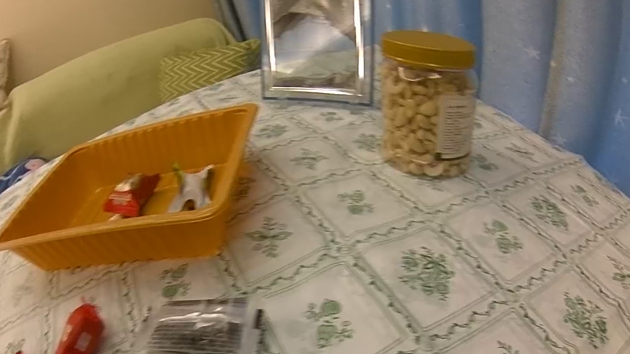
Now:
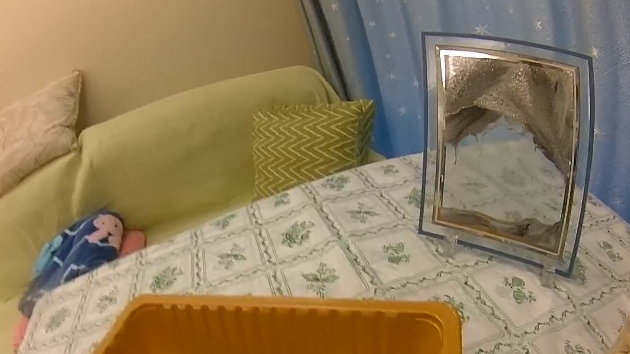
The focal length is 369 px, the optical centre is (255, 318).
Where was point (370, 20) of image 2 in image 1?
out of view
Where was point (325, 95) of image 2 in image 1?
[223, 40]
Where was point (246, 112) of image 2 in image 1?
[154, 59]
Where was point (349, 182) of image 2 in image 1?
[223, 85]
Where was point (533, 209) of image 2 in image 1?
[337, 67]
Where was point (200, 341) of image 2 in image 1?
[113, 163]
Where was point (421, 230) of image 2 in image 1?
[264, 97]
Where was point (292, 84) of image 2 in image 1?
[195, 33]
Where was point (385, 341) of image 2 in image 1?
[220, 131]
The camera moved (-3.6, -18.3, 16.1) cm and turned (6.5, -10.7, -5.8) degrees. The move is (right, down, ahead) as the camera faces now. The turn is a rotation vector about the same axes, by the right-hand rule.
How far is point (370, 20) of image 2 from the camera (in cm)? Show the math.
Same point in image 1: out of view, so can't triangulate
Depth by eye ≈ 75.6 cm
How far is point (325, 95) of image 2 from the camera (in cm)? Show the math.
Same point in image 1: (223, 40)
Lens distortion: too large to triangulate
Depth by eye ≈ 111.8 cm
